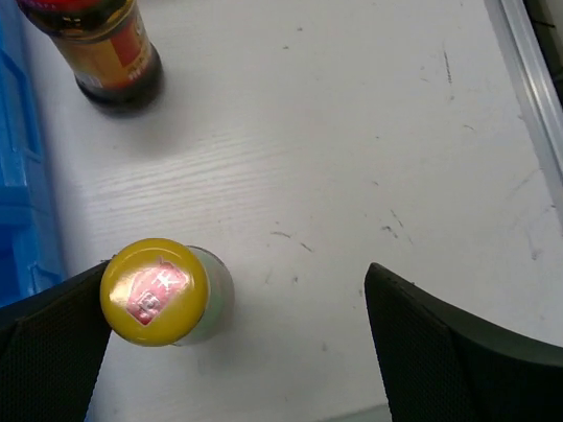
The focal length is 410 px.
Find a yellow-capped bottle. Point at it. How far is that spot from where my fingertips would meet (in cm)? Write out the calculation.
Where the fingertips would meet: pixel (243, 273), depth ~ 14.9 cm
Yellow-capped bottle: pixel (166, 289), depth ~ 12.5 cm
Forward = object depth - fingertip depth = 12.5 - 14.9 = -2.4 cm
Right of the fingertips ~ -2.2 cm
Down from the fingertips ~ 0.3 cm
Total distance = sqrt(forward**2 + right**2 + down**2) = sqrt((-2.4)**2 + (-2.2)**2 + 0.3**2) = 3.3 cm
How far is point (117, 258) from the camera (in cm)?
12.8
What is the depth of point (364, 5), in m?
0.359
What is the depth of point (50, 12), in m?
0.207
